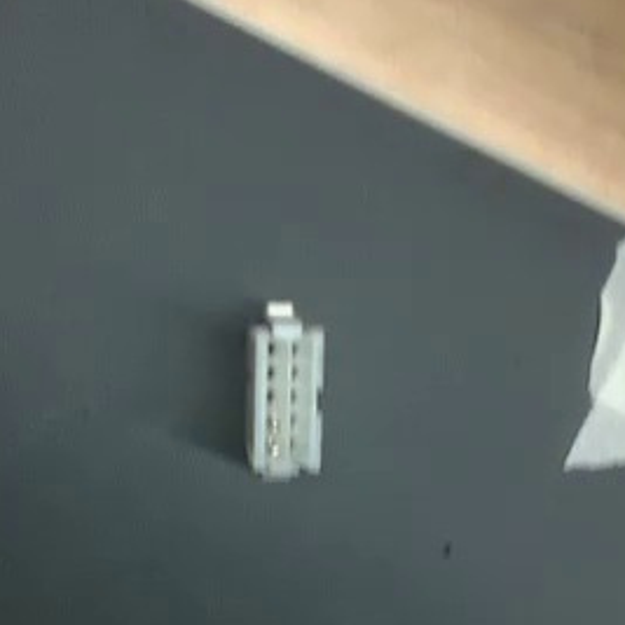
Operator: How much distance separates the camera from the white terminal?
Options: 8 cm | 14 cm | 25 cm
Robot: 25 cm
